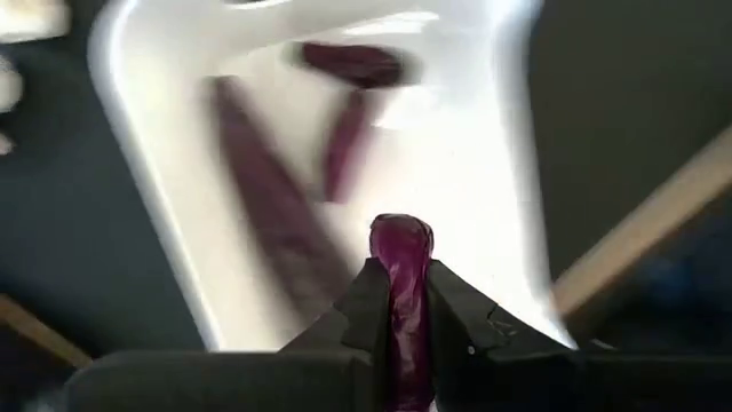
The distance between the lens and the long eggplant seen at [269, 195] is 186 millimeters.
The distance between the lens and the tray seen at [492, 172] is 223 millimeters.
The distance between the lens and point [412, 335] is 82 millimeters.
